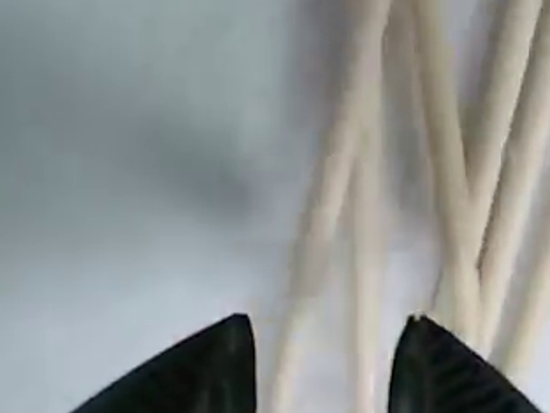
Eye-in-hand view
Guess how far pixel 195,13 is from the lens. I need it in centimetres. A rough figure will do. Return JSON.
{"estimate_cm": 14}

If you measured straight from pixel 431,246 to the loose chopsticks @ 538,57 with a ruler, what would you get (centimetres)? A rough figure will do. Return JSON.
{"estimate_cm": 4}

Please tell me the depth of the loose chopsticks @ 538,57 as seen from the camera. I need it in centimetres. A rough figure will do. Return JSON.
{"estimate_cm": 14}

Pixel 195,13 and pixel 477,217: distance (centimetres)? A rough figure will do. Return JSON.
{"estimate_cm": 6}

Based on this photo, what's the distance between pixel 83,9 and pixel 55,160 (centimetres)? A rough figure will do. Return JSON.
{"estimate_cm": 3}

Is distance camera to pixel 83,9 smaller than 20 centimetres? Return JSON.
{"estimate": true}

